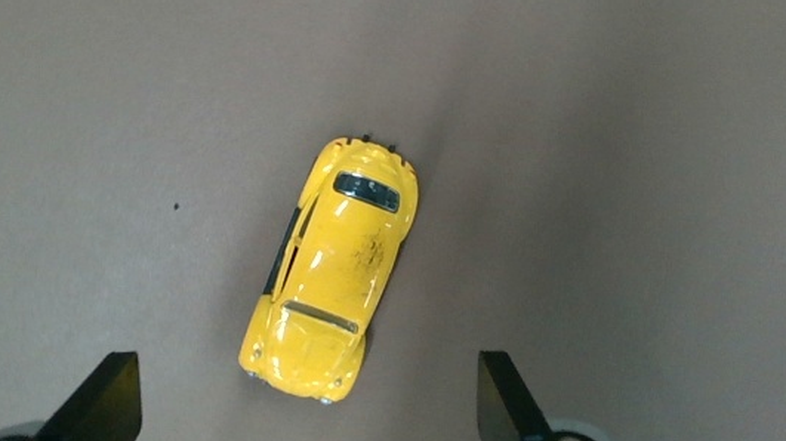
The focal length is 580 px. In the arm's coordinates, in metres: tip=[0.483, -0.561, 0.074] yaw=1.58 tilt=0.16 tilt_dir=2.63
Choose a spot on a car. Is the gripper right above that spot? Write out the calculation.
Car: at (330, 264)
Where the gripper would land: (308, 315)
Offset right in the picture ≈ 0.009 m
Offset up in the picture ≈ 0.019 m
Picture right, in the arm's axes = (cos(yaw), sin(yaw)) = (cos(1.58), sin(1.58)) = (-0.009, 1.000)
Picture up, in the arm's axes = (-sin(yaw), cos(yaw)) = (-1.000, -0.009)
Move = offset right × picture right + offset up × picture up = 0.009 × (-0.009, 1.000) + 0.019 × (-1.000, -0.009) = (-0.019, 0.009) m
Goal = tip + move = (0.483, -0.561) + (-0.019, 0.009) = (0.464, -0.552) m
Length of the move = √((-0.019)² + 0.009²) = 0.021 m
Lined up (within 0.02 m)? 0.021 ≥ 0.02, so no
